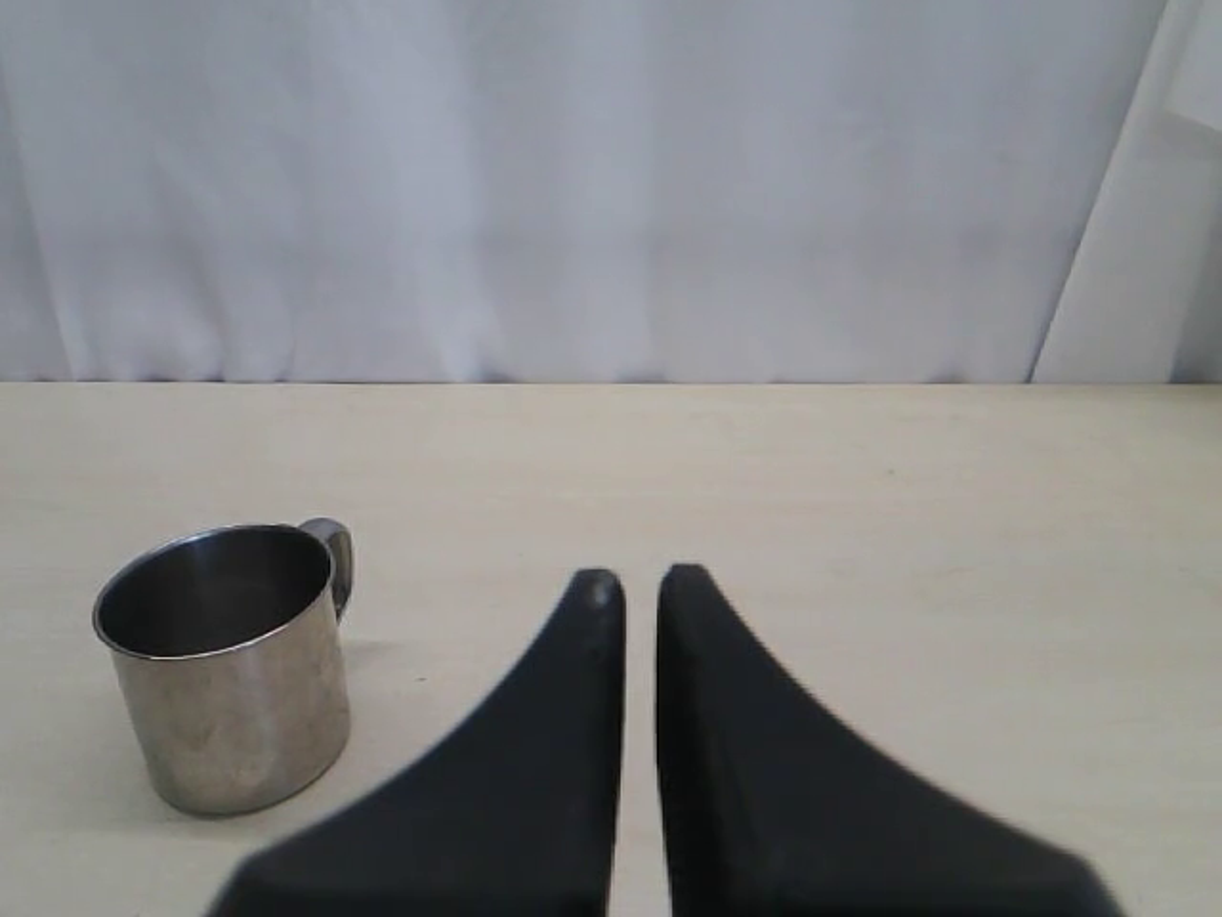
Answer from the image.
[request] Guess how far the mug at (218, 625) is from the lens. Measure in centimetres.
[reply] 40.2
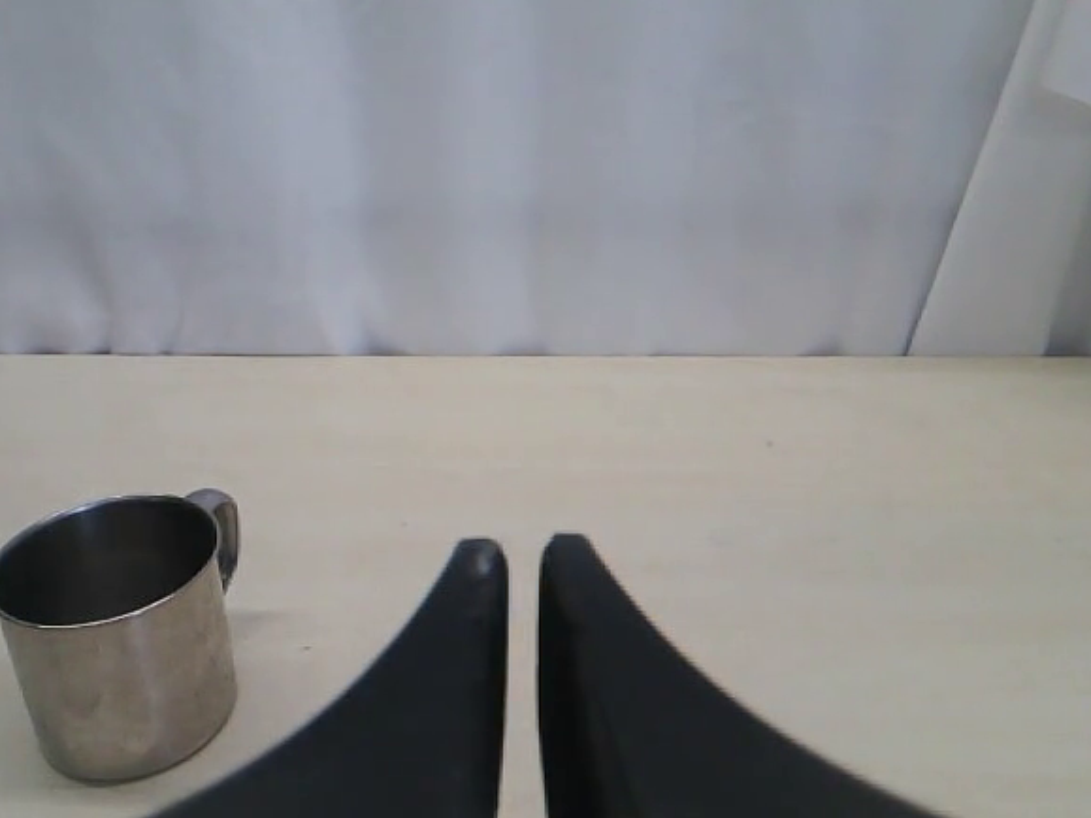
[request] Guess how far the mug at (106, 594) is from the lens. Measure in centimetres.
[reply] 40.2
